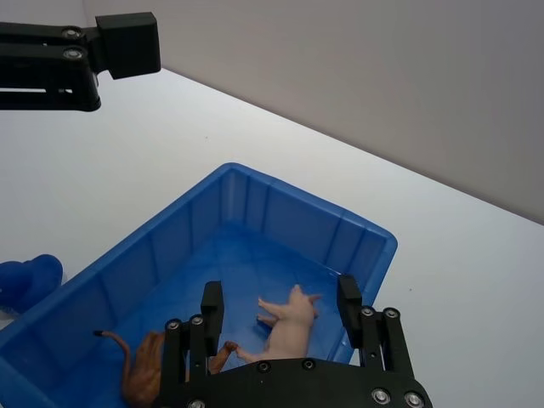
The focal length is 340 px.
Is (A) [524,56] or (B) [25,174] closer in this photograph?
(A) [524,56]

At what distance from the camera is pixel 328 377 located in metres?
0.106

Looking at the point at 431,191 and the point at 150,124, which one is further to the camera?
the point at 150,124

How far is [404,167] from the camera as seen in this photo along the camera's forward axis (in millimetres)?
509

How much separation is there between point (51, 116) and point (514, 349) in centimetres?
63.2

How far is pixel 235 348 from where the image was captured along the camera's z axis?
23.5 centimetres

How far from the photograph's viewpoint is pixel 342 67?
484 mm

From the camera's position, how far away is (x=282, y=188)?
31.7cm

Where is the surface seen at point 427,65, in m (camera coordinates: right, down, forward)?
(0.202, -0.177, 0.423)

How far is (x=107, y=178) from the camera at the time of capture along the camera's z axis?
1.353 ft

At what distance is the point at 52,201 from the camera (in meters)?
0.376

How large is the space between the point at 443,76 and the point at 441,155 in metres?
0.107

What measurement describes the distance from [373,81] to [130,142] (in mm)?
355

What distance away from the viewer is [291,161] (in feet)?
1.574

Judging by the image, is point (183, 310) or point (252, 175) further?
point (252, 175)

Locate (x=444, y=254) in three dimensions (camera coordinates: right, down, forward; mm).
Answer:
(200, 57, 379)

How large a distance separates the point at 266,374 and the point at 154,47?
117mm

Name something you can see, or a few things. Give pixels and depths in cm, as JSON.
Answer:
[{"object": "pink doll", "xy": [286, 327], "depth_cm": 25.8}]
